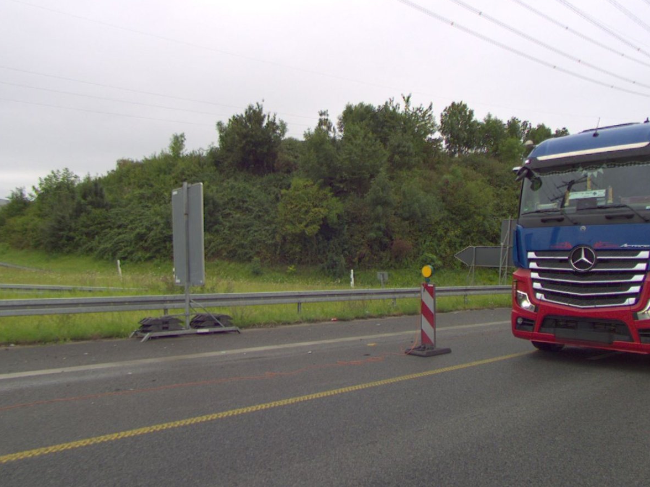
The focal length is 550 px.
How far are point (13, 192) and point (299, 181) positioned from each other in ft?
119

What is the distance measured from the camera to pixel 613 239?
8490 mm

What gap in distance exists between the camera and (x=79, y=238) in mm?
45761

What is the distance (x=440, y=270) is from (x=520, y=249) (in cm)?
3169

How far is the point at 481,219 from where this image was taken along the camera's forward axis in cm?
4194

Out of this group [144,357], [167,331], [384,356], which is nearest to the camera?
[144,357]

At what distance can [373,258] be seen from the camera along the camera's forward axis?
4124cm

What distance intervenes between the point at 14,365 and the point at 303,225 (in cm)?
3235

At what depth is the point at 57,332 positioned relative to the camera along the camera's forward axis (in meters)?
10.0

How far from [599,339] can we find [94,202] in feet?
153

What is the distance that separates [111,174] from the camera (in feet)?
184

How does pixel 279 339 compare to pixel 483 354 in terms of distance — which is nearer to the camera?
pixel 483 354

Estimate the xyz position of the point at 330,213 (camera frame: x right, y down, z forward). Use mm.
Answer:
(288, -2137, 40906)

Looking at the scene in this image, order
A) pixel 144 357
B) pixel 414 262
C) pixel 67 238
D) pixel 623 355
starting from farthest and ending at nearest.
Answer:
pixel 67 238 → pixel 414 262 → pixel 623 355 → pixel 144 357

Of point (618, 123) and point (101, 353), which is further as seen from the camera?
point (618, 123)

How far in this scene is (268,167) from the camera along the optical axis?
172 feet

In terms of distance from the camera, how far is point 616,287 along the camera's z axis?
8.54 m

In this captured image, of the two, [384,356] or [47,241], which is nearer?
[384,356]

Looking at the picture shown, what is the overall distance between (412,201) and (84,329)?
3466cm

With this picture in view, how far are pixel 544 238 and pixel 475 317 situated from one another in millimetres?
6921

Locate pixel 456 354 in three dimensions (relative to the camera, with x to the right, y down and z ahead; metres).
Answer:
(2.17, 1.79, 9.36)

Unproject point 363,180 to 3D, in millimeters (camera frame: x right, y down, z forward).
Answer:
(3034, -4942, 45649)

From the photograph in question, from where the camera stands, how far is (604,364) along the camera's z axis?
8.63 meters
